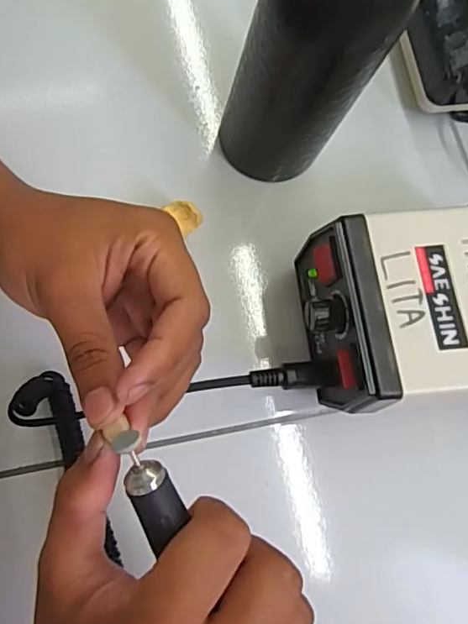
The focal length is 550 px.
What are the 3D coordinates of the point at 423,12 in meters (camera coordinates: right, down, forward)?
(0.124, -0.204, 0.382)

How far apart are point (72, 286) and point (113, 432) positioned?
5.9 cm

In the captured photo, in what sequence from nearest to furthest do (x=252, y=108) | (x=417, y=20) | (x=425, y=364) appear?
(x=425, y=364) → (x=252, y=108) → (x=417, y=20)

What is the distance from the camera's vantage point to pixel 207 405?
35.2 cm

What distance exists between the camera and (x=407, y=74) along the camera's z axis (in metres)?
0.399

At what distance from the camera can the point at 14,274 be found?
0.218 meters

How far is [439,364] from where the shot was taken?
0.289 meters

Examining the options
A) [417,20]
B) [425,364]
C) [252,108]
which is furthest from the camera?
[417,20]

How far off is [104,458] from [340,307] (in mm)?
162

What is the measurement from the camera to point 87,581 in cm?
20.7

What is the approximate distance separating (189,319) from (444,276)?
15.4cm

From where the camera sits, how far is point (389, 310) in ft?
0.952

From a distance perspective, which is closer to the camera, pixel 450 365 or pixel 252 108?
pixel 450 365

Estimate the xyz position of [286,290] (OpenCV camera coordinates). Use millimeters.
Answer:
(32, -16, 377)

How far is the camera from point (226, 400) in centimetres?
35.6

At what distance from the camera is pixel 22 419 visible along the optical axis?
0.296 meters

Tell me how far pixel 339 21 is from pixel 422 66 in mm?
156

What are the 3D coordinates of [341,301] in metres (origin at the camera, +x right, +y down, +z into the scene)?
(0.056, -0.007, 0.313)

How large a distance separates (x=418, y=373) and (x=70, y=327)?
0.171 m

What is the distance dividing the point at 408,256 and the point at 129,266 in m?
0.151

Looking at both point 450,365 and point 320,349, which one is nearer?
point 450,365

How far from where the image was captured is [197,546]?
0.197 metres
